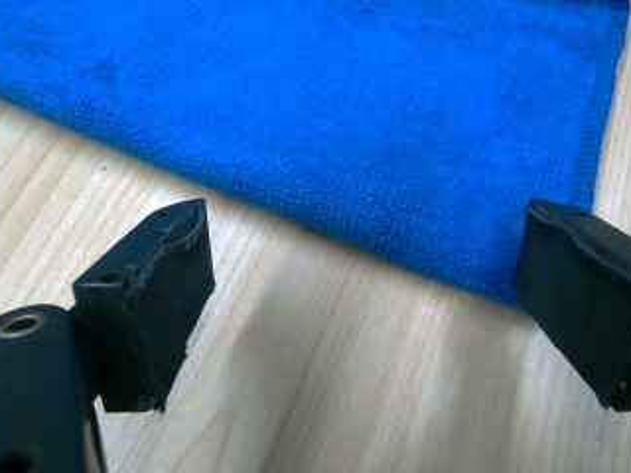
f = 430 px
Between the surface at <140, 434> and the surface at <620, 343>, the lens is nearest to the surface at <620, 343>.
The blue cloth at <332, 107> has a depth from the camera of 140mm.
The distance between the lens and the surface at <594, 24> is 146mm.
The surface at <594, 24> lies at a distance from the blue cloth at <332, 107> of about 100mm.
Between the surface at <140, 434> and the surface at <616, 336>, the distance is 104mm.
Of the surface at <342, 223> and the surface at <616, 336>, the more distant from the viewpoint is the surface at <342, 223>.
The estimated depth of the surface at <231, 154> from the camera is 132mm.
